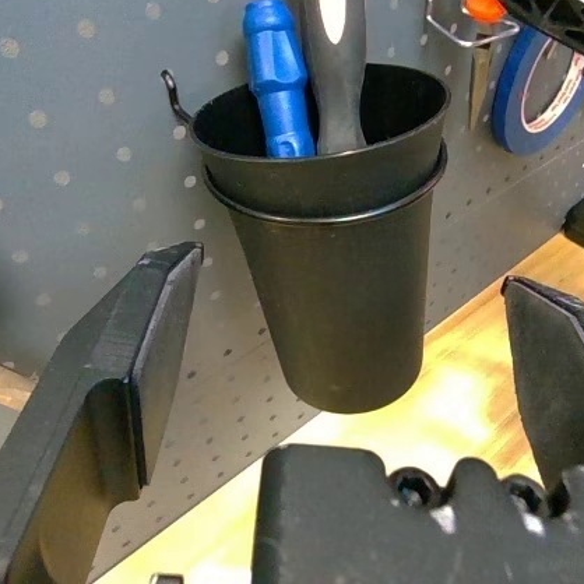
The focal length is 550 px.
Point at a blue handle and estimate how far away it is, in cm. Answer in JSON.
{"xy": [280, 70], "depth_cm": 19.5}
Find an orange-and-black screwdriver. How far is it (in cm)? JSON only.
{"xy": [333, 32], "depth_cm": 19.1}
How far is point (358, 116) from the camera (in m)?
0.20
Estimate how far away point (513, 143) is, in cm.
38.9
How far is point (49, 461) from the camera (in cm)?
6.4
